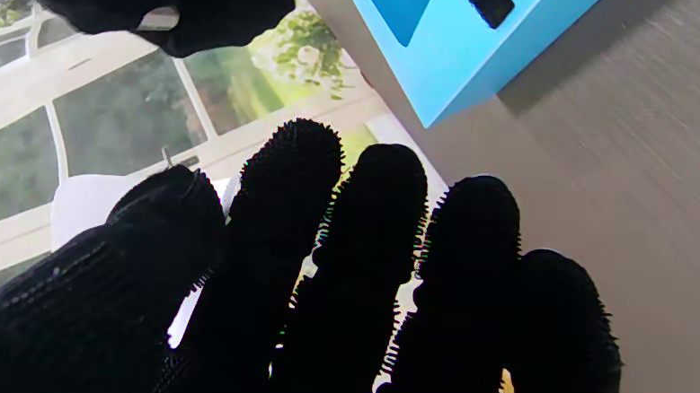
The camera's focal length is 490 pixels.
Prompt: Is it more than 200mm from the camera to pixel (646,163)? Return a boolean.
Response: True

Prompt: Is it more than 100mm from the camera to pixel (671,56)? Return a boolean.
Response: True

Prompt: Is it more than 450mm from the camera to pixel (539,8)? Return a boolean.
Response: False

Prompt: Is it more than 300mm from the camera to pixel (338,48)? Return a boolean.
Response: True

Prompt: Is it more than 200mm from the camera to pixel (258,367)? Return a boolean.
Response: False

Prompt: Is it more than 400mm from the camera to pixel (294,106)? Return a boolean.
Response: True

